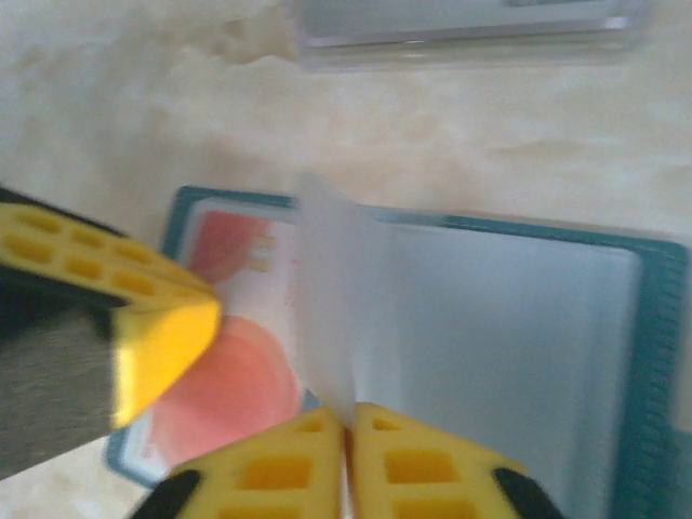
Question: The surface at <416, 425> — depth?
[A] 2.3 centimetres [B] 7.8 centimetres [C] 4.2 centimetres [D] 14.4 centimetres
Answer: [B] 7.8 centimetres

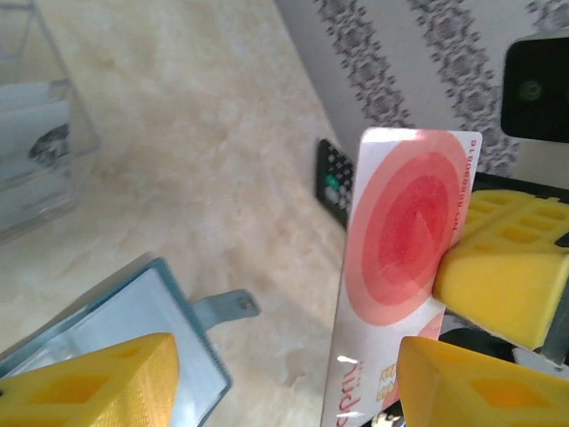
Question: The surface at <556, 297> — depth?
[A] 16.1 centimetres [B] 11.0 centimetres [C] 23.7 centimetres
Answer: [B] 11.0 centimetres

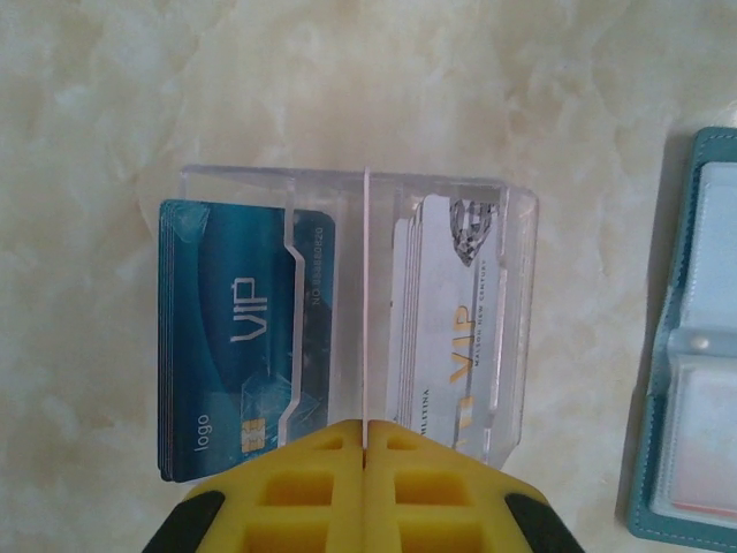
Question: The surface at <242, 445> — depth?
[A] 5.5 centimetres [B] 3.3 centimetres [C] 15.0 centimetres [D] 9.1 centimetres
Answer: [C] 15.0 centimetres

